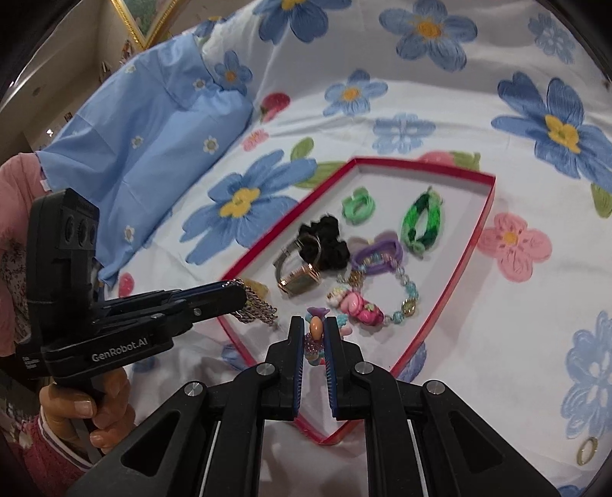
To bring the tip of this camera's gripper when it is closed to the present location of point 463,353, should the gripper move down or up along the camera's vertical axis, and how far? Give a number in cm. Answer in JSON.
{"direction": "down", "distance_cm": 2.8}

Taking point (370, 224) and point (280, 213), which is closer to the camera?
point (370, 224)

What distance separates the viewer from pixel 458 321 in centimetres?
14.9

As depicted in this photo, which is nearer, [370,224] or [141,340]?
[141,340]

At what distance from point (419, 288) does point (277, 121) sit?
0.530 meters

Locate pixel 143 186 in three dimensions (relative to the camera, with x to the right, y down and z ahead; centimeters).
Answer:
(-43.3, -19.7, 47.3)

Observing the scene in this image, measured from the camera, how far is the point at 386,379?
71 millimetres

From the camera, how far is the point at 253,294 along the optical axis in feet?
0.615

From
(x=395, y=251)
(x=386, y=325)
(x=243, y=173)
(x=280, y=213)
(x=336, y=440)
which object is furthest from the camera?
(x=243, y=173)

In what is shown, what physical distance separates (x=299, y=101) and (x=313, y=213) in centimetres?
38.4

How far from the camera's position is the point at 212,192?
0.472 metres

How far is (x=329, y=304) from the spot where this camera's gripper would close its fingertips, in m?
0.082

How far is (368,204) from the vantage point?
274 millimetres

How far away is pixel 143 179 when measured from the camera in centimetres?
47.5

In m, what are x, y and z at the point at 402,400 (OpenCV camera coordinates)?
(0.031, 0.046, 0.064)

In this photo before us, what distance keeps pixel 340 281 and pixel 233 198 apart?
0.995ft

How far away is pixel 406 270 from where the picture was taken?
7.76 inches

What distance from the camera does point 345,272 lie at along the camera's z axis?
0.738 ft

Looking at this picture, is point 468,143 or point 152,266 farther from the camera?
point 152,266

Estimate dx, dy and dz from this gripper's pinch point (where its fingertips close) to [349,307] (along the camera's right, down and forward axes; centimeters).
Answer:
(2.8, -0.2, 4.8)

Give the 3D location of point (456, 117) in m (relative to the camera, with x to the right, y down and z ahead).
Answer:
(0.237, -0.236, 0.276)

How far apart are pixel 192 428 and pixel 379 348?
0.143m

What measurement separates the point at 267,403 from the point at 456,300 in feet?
0.528

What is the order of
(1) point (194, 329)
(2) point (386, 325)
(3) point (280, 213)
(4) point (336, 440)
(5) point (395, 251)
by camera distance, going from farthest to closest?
(3) point (280, 213), (1) point (194, 329), (5) point (395, 251), (2) point (386, 325), (4) point (336, 440)

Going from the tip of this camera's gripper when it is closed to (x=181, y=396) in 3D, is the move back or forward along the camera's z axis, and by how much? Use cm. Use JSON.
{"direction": "back", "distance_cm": 6.9}

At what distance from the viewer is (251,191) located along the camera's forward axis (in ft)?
1.333

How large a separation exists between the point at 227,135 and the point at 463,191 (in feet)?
1.941
